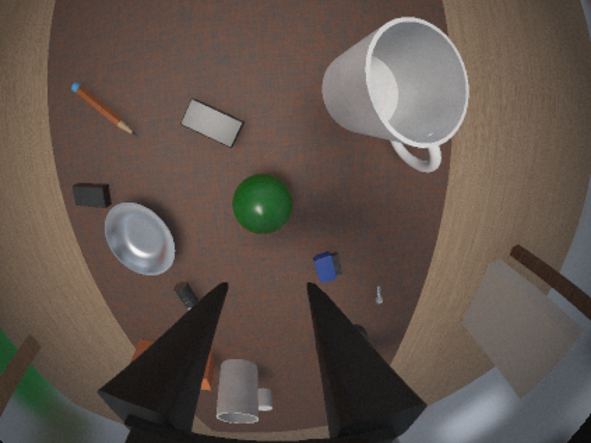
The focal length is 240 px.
Query: How far back from the lens is the block at column 211, row 123?
[A] 23 millimeters
[B] 205 millimeters
[C] 48 millimeters
[D] 100 millimeters
Result: B
Query: How far back from the lens is the ball?
[A] 365 millimeters
[B] 192 millimeters
Result: B
Query: How far back from the lens is the battery?
[A] 85 millimeters
[B] 258 millimeters
[C] 148 millimeters
Result: B
Query: How far back from the lens is the pencil?
[A] 411 millimeters
[B] 885 millimeters
[C] 191 millimeters
Result: C
Query: How far back from the lens is the surface at column 288, row 270?
[A] 167 millimeters
[B] 280 millimeters
[C] 468 millimeters
Result: B
Query: How far back from the lens is the mug at column 403, row 88?
[A] 409 millimeters
[B] 210 millimeters
Result: B
Query: Say the move that gets the fingers lined up with the pencil.
[A] right 185 millimeters / down 144 millimeters
[B] right 185 millimeters / up 144 millimeters
[C] left 185 millimeters / down 144 millimeters
[D] left 185 millimeters / up 144 millimeters
Result: D
Query: Determine whether the block at column 92, row 194 is within 100 millimeters of the end-effector fingertips.
[A] No
[B] Yes
Result: A
